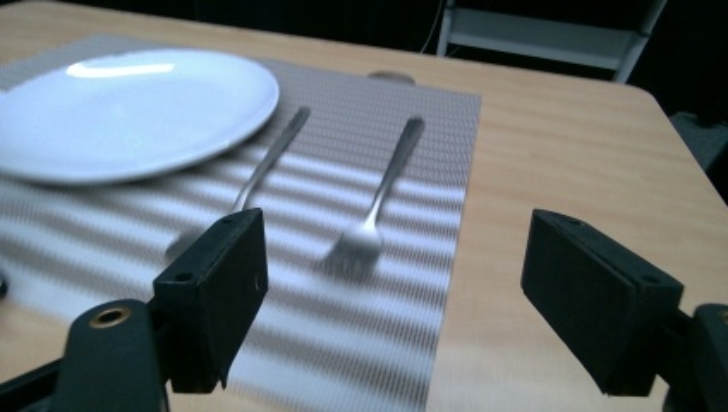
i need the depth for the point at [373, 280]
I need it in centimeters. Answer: 18.3
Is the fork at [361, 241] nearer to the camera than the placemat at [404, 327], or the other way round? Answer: placemat
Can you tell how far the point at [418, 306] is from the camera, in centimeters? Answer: 17.3
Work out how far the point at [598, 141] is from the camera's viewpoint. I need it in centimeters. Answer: 29.3
